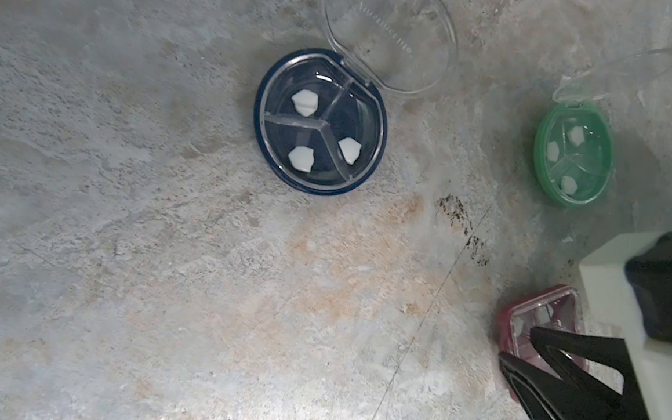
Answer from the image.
Check: the green round pillbox seen at 573,155 nearer than 130 mm to camera?
A: Yes
B: No
B: No
How far away from the viewer does the surface at 344,401 sit?
A: 120 mm
B: 235 mm
B: 235 mm
Let me know the depth of the dark blue round pillbox seen at 320,120.
A: 225 mm
B: 358 mm
C: 568 mm
A: 225 mm
What's the camera depth reading for the surface at 147,256?
A: 207 mm
B: 112 mm
A: 207 mm
Guess how far the surface at 146,158 is from the lens.
A: 704 mm
B: 208 mm
C: 382 mm
D: 113 mm
B: 208 mm
The surface at 11,390 or the surface at 614,253: which one is nearer the camera?
A: the surface at 11,390
B: the surface at 614,253
B: the surface at 614,253
distance from the green round pillbox seen at 573,155 to the dark blue round pillbox seen at 320,120?
A: 350 mm
B: 198 mm
B: 198 mm
Estimate how far the surface at 344,401 lies from the surface at 614,253 in the physical scene.
A: 118 mm
B: 167 mm
C: 330 mm
D: 234 mm
B: 167 mm
